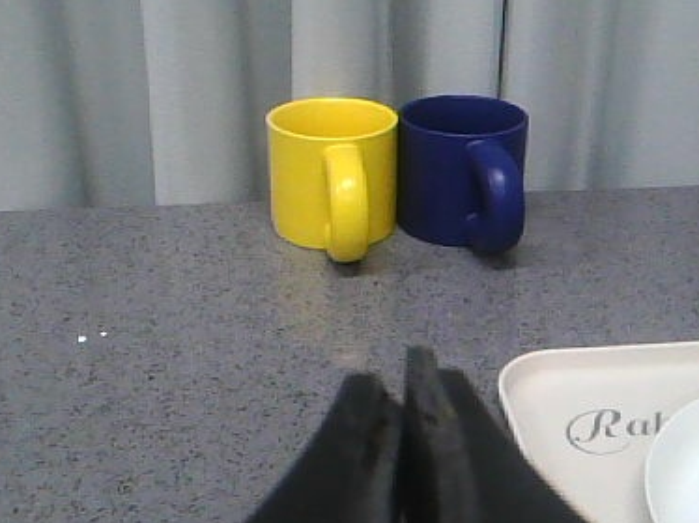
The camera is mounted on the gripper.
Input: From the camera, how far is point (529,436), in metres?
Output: about 0.434 m
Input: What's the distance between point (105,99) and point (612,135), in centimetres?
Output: about 38.3 cm
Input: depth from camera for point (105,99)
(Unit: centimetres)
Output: about 68.3 cm
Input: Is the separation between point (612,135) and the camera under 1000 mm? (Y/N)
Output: Y
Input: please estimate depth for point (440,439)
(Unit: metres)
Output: about 0.100 m
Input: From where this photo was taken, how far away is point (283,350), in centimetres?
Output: about 50.9 cm
